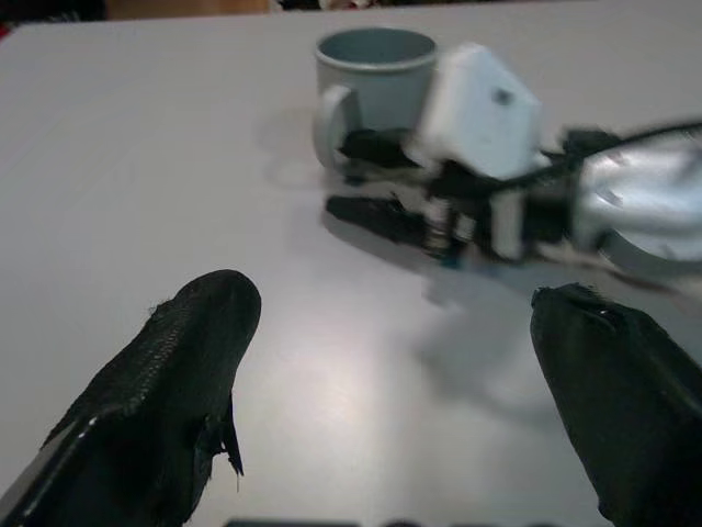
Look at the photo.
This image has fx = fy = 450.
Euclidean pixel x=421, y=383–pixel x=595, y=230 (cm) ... 10.4
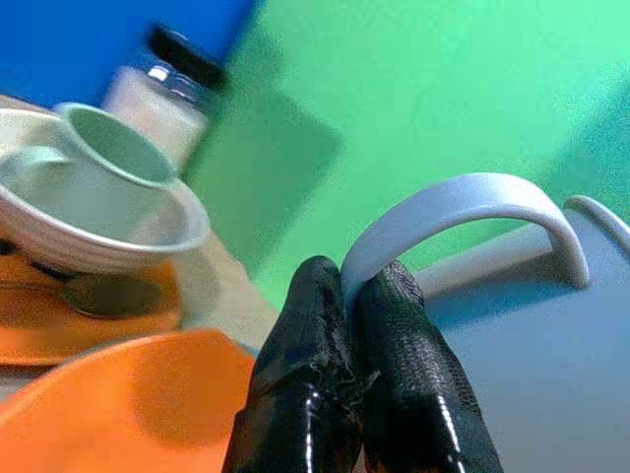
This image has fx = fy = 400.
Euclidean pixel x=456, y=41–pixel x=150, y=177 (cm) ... 26.9
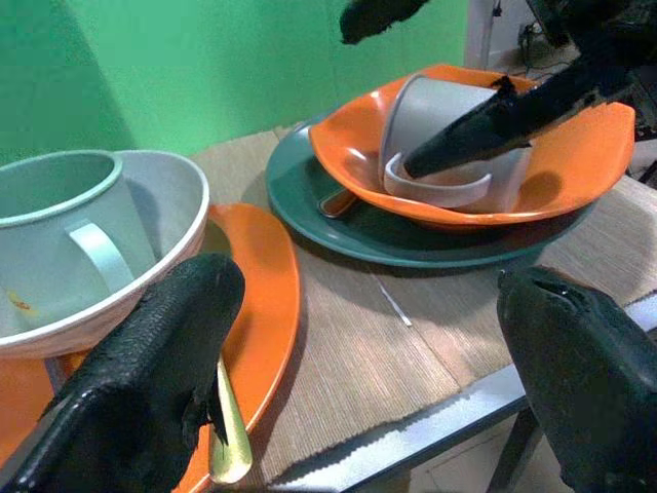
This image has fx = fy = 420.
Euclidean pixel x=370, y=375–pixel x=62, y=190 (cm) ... 20.7
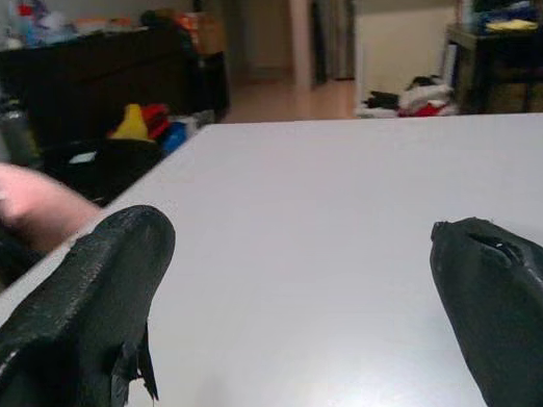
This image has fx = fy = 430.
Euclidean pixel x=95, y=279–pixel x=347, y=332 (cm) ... 25.8
